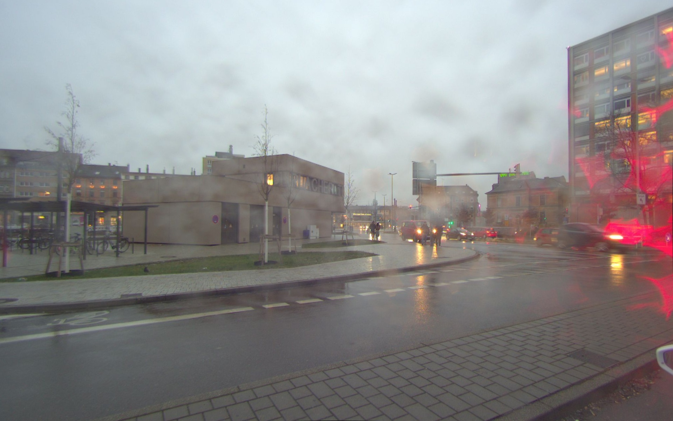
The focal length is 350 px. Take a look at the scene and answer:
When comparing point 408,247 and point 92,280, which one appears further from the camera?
point 408,247

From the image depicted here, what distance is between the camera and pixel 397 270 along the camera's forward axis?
11.0m

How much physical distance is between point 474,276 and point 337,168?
33056mm

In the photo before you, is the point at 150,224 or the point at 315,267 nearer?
the point at 315,267

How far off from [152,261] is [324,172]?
2469 cm

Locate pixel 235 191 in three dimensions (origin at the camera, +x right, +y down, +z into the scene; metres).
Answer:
(-7.59, -1.53, 25.27)

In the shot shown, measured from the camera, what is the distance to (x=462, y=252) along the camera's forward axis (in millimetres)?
15991

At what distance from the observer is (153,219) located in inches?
988

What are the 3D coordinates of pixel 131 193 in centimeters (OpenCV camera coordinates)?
(-1573, -140, 2617)

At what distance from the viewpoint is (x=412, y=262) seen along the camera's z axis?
464 inches

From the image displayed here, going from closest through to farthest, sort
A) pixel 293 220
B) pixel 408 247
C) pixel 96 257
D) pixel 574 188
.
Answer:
1. pixel 96 257
2. pixel 408 247
3. pixel 293 220
4. pixel 574 188

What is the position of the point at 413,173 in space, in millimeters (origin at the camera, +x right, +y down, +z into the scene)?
(5648, -2877, 26166)

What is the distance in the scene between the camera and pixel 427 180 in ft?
85.5

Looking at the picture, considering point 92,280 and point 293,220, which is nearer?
point 92,280

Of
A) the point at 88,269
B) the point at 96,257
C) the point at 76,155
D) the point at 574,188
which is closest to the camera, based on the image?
the point at 76,155

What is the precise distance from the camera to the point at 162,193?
24670mm

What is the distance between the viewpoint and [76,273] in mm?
10661

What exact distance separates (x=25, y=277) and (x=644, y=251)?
33056 mm

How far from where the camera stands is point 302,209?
111ft

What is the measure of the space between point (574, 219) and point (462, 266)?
205ft

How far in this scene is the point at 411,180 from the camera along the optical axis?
26.1 meters

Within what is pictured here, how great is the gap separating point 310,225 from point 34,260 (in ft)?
73.2

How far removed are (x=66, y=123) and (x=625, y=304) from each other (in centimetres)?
3248
